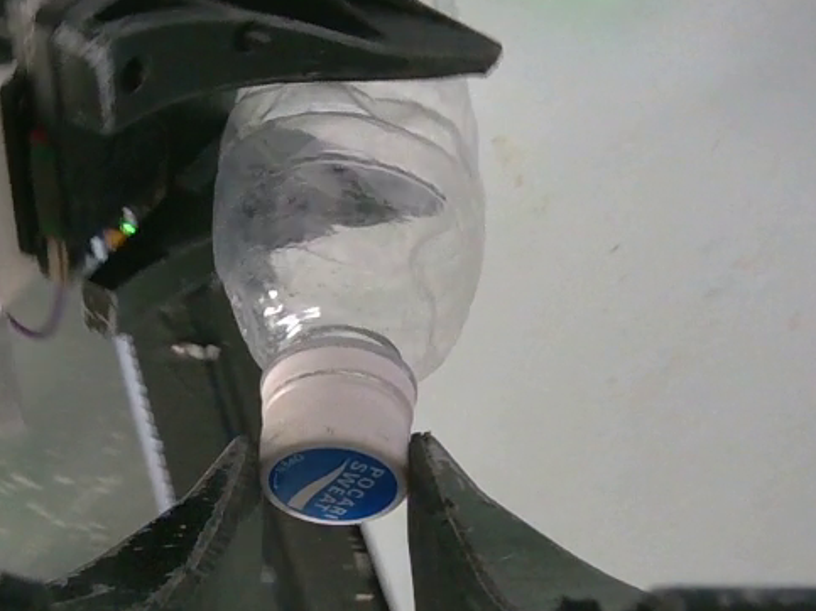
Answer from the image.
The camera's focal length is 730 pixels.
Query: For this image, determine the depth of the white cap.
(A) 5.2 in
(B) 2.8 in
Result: (A) 5.2 in
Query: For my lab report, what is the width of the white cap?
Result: 1.0 in
